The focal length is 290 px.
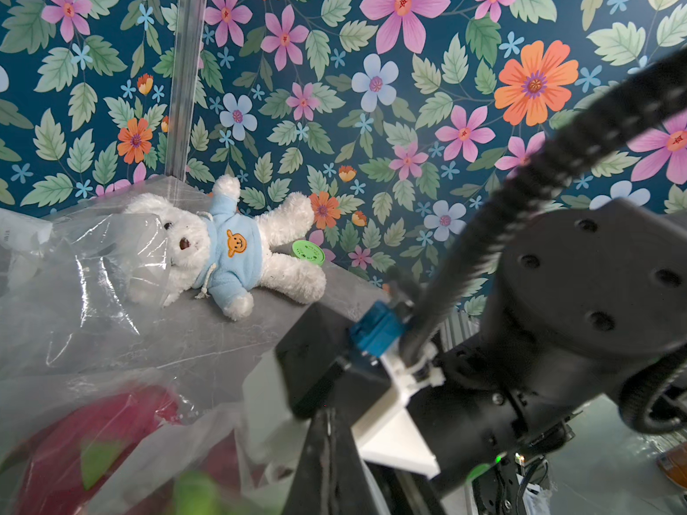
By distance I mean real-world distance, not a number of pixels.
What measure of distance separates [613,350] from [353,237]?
62.9 centimetres

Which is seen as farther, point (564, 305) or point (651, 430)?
point (651, 430)

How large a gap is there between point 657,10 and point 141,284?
0.77 meters

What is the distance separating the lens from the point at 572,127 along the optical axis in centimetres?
6.0

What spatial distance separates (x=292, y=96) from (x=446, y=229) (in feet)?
1.39

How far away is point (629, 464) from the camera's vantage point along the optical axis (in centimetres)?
57.8

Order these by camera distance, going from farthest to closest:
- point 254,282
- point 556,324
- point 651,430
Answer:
point 254,282, point 651,430, point 556,324

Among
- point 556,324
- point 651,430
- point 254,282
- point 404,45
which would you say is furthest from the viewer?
point 404,45

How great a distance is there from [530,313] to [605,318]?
0.02m

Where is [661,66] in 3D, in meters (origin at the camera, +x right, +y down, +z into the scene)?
(0.055, -0.031, 0.053)

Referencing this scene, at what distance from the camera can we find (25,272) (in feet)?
0.84

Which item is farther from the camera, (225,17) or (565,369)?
(225,17)

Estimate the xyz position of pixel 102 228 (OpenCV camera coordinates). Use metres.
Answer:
(-0.209, -0.024, 0.248)

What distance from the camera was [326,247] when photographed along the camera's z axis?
29.12 inches

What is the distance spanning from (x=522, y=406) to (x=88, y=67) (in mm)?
642

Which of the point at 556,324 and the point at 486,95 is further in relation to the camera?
the point at 486,95

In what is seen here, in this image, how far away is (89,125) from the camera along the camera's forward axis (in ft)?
1.54

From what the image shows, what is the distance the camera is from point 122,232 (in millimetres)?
253

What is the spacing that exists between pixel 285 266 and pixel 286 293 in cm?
4.5

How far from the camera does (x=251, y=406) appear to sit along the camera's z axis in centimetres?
9.5

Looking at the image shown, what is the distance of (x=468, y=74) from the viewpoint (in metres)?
0.53

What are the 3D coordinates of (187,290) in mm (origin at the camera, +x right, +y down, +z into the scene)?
(-244, 49, 450)

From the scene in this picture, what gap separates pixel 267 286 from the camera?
1.653ft
